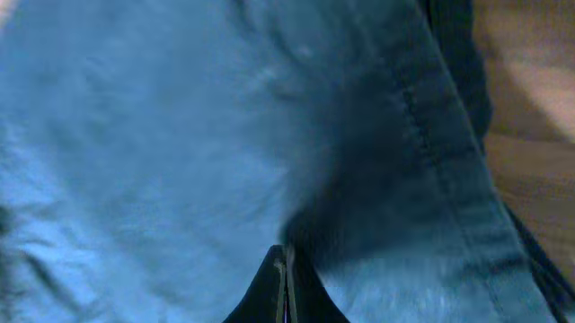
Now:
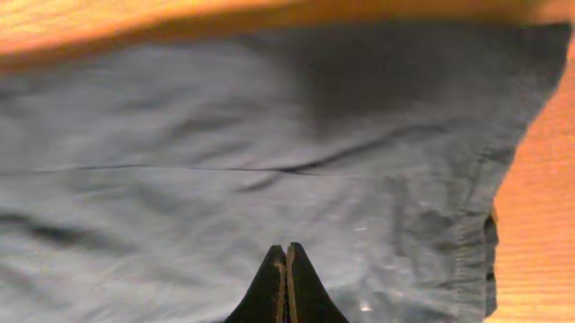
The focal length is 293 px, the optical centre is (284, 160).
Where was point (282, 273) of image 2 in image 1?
on the gripper
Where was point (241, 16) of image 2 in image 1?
out of view
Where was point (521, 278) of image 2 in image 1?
out of view
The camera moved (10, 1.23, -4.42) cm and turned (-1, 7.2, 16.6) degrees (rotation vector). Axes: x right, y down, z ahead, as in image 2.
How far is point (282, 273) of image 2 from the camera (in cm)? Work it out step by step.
In image 1: it moves with the camera, so can't triangulate
Estimated depth ≈ 8.2 cm
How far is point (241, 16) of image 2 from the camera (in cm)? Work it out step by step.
In image 1: out of view, so can't triangulate
Estimated depth ≈ 13.6 cm
